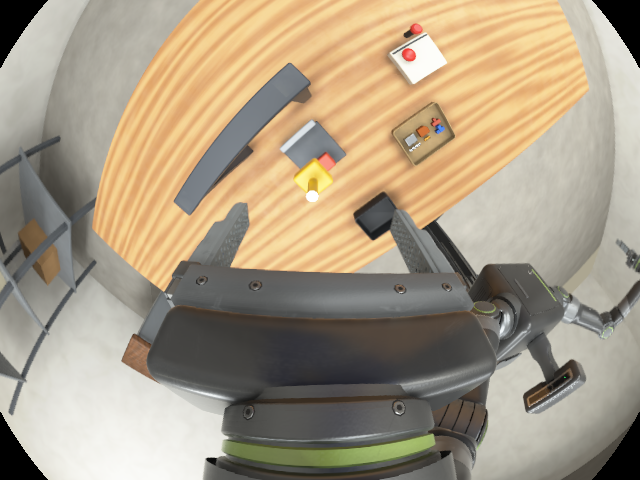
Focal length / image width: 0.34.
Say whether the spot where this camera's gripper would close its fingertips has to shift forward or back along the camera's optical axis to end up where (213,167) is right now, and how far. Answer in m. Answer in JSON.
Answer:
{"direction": "forward", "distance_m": 0.085}

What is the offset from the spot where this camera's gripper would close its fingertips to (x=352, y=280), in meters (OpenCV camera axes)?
(0.010, 0.032, -0.087)

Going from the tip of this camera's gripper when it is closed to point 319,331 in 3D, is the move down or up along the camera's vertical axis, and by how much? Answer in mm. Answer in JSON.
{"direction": "down", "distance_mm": 43}

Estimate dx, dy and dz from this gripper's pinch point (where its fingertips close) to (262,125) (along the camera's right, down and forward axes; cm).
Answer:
(-6.7, -11.4, 5.9)

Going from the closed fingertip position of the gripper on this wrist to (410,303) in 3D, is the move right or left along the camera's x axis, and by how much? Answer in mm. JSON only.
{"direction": "right", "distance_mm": 29}

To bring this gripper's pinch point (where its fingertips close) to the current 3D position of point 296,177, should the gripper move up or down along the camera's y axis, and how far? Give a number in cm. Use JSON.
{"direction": "up", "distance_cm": 8.5}

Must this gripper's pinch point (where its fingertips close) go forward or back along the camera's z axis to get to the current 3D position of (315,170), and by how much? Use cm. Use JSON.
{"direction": "forward", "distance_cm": 17.7}

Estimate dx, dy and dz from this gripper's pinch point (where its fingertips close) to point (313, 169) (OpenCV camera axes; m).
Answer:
(-0.012, -0.096, 0.176)

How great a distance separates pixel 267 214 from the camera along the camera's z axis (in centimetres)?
64.9

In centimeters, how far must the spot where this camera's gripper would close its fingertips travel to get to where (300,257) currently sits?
59.2

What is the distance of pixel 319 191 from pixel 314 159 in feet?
0.180

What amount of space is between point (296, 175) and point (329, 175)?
55 millimetres

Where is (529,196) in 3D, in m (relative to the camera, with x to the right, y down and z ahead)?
(2.156, -0.448, 1.482)

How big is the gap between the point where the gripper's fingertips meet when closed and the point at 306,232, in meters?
0.527

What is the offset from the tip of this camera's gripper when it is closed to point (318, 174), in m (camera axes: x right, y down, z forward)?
(-0.003, -0.089, 0.181)

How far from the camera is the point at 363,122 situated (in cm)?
49.6

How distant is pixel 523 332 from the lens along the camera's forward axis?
0.342m

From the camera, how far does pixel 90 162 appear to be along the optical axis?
1.199 metres

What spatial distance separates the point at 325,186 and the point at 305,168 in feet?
0.148

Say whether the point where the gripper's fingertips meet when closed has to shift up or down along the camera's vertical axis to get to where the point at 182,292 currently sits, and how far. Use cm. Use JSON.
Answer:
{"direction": "down", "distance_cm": 3.6}
